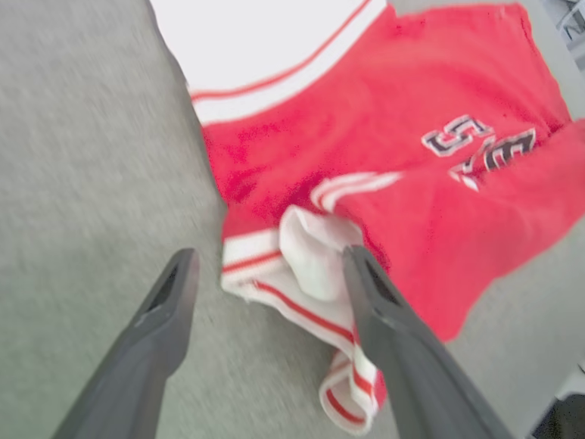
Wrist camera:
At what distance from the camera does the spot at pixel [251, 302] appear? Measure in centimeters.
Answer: 18.2cm
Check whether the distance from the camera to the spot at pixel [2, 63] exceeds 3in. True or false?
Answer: True
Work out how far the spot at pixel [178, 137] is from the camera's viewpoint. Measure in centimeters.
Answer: 19.1cm
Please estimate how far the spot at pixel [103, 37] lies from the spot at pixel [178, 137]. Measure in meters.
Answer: 0.073m
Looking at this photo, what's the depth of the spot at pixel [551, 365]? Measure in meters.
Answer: 0.309m
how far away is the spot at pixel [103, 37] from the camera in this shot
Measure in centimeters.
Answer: 19.2cm
